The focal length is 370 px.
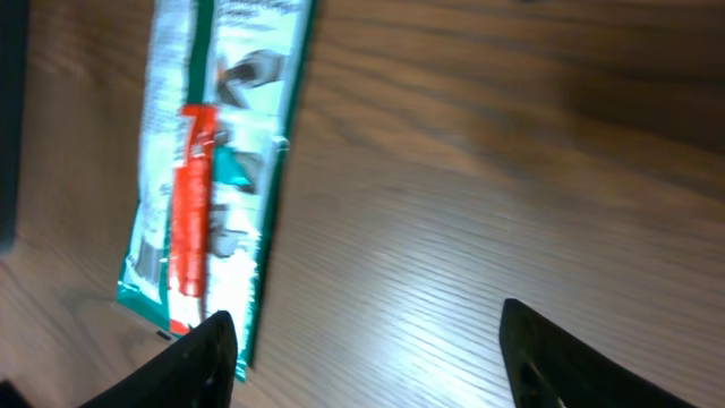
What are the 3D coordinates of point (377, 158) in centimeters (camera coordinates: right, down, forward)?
(1.0, -2.3, 19.2)

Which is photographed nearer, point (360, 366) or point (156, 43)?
point (360, 366)

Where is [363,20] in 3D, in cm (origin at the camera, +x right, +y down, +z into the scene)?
(0.2, -9.4, 19.0)

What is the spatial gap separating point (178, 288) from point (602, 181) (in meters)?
0.25

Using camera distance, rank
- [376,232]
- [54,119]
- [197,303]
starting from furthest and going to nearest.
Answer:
[54,119]
[197,303]
[376,232]

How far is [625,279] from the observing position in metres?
0.15

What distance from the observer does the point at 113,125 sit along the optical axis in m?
0.30

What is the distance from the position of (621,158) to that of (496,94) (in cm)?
5.5

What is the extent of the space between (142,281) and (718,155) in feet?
1.11

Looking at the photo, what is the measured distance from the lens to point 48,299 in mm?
384

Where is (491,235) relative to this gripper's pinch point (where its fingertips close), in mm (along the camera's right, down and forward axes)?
(61, -20, 74)

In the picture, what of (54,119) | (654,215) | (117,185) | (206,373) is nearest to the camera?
(206,373)

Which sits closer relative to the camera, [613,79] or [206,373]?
[206,373]

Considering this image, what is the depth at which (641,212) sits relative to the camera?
5.58 inches

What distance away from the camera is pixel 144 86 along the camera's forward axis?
279 millimetres

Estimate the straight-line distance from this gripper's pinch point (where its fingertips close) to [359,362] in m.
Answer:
0.13

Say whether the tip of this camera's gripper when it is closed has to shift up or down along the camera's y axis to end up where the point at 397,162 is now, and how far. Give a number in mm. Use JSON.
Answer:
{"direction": "up", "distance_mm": 55}

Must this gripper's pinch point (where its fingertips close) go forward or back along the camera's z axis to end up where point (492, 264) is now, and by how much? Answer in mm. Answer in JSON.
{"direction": "forward", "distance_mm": 75}

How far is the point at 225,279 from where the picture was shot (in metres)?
0.23

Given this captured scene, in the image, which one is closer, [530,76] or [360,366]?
[530,76]

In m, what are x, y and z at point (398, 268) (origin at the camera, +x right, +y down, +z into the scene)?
(0.020, 0.034, 0.192)

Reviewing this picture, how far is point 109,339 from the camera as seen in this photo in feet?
1.09

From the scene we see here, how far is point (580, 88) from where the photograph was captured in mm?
148

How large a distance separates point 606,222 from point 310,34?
0.565 ft

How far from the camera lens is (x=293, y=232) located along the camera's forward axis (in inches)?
8.76

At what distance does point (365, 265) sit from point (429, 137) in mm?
76

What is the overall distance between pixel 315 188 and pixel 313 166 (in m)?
0.01
